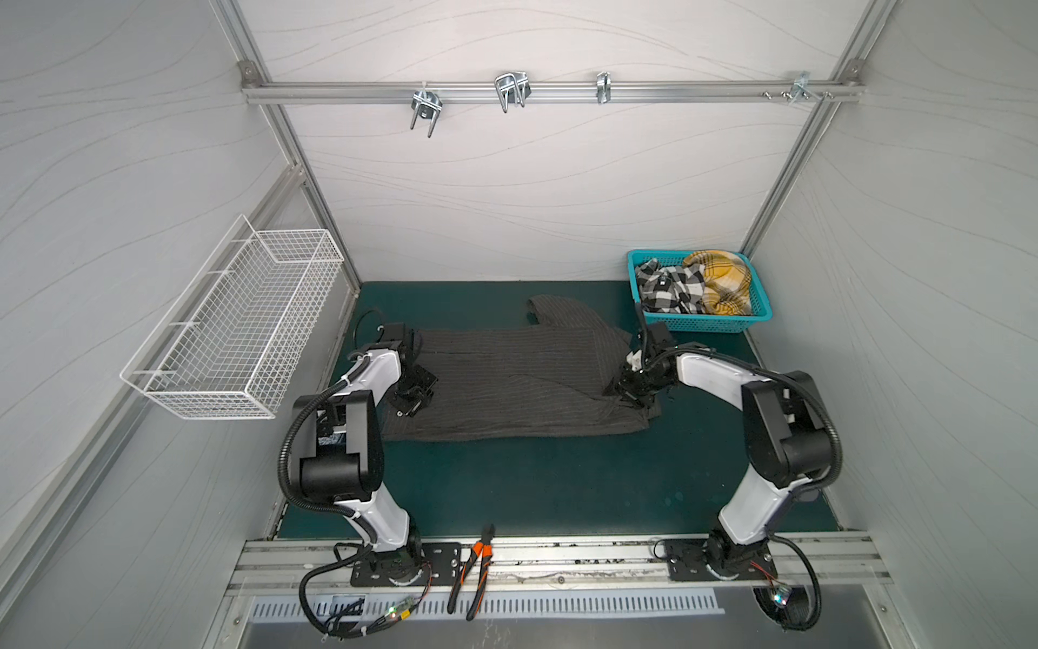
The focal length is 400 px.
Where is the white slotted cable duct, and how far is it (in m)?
(600, 602), 0.714 m
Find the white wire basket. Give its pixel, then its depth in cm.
(243, 325), 72.0 cm
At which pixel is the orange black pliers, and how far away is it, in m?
(483, 545), 0.759 m
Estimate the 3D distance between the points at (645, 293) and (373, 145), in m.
0.791
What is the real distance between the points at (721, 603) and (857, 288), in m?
0.667
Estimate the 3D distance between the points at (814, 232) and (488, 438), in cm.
90.1
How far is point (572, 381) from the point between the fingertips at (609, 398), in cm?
10.7
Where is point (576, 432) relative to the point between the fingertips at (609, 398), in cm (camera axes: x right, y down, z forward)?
-8.4, 7.1, -3.9
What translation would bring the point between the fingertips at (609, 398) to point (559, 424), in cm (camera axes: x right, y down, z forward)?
-12.2, 5.6, -2.9
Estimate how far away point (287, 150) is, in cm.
91.5
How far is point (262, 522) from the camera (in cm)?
83.7
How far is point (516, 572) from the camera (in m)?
0.741
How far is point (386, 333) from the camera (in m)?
0.791
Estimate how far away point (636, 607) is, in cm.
71.2
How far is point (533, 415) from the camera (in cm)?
94.8
